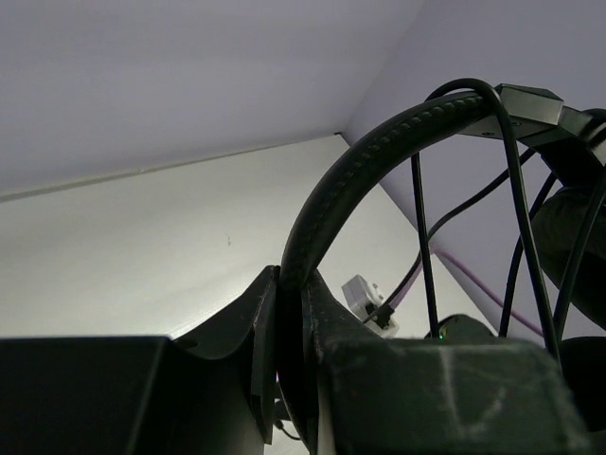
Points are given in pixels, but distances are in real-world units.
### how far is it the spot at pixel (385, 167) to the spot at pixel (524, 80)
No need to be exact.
Roughly 70cm.

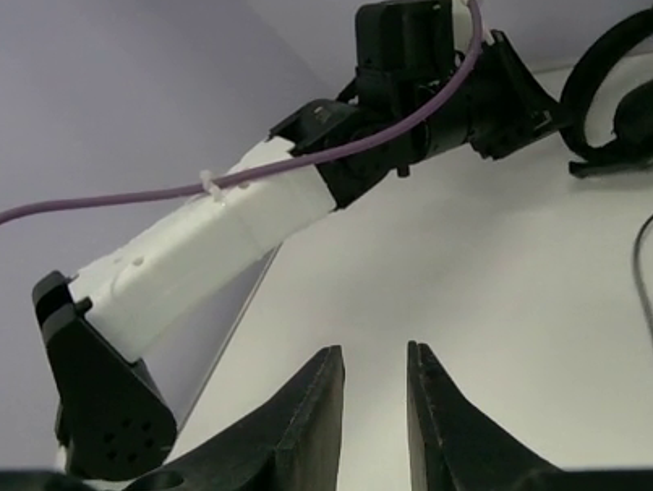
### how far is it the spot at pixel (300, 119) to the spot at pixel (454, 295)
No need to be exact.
Roughly 24cm.

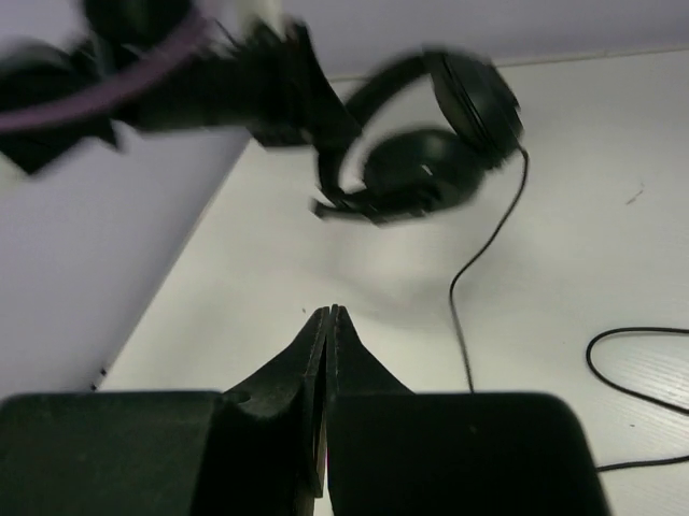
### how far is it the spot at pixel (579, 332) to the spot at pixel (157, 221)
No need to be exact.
Roughly 71cm.

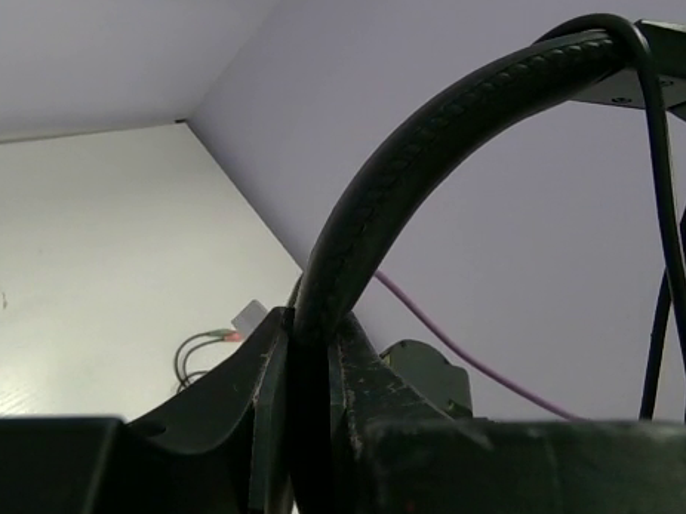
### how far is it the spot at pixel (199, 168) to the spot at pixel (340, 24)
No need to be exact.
Roughly 31cm.

